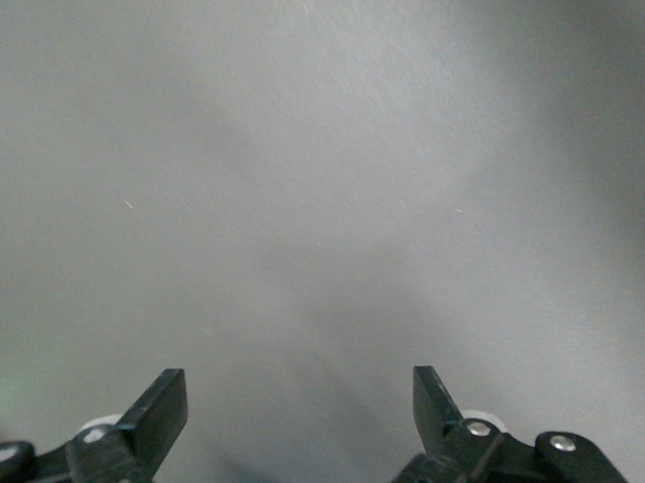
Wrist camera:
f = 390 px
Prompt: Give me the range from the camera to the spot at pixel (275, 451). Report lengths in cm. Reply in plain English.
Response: 42.9 cm, roughly.

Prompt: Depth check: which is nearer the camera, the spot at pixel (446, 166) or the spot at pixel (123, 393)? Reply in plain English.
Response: The spot at pixel (446, 166), by the look of it.

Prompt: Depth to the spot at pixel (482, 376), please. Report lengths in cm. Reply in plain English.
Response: Around 38.0 cm.

